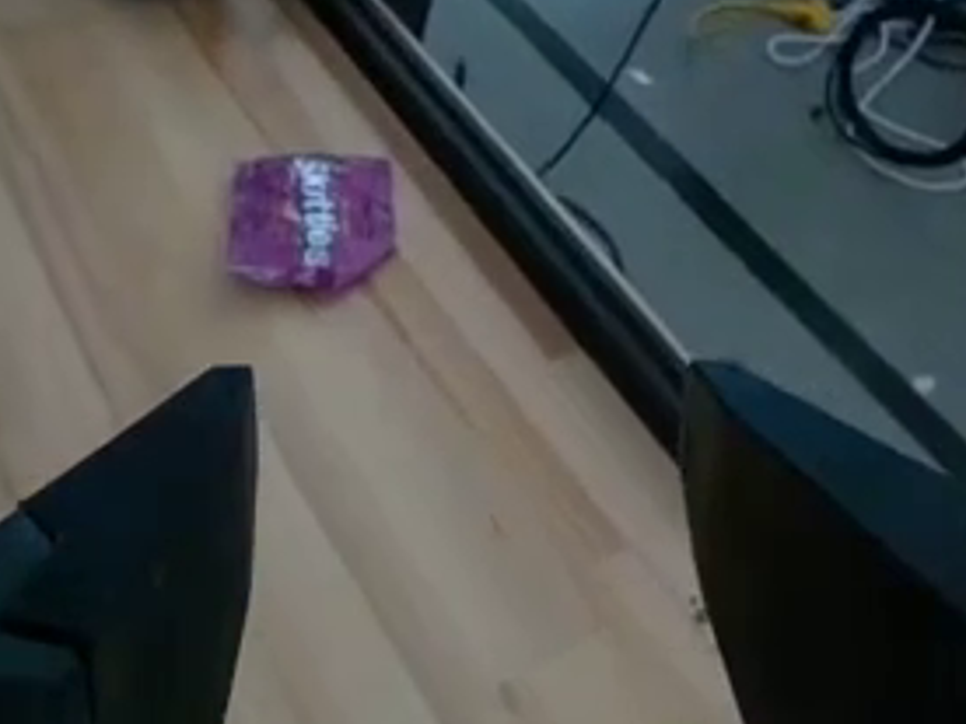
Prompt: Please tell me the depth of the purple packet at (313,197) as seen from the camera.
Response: 46.9 centimeters

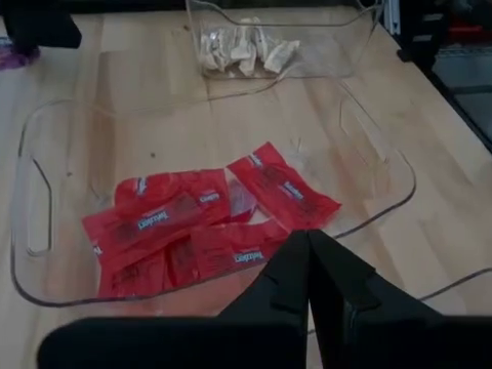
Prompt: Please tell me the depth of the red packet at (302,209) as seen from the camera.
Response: 32.2 centimeters

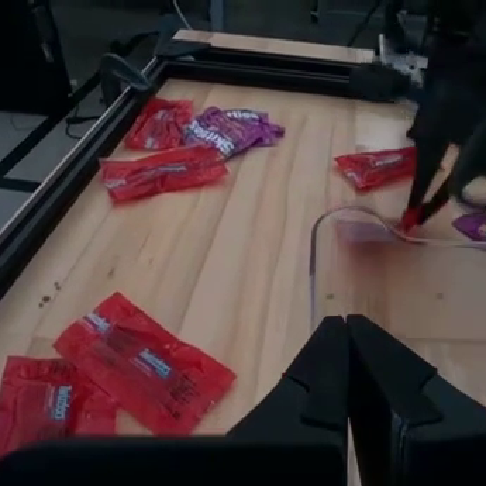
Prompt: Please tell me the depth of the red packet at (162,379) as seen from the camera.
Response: 27.5 centimeters

